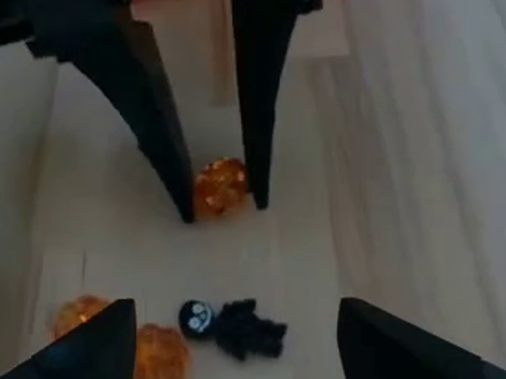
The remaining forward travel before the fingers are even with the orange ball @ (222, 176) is 7.9 cm.
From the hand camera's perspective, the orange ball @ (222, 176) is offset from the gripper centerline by 1.4 cm up.
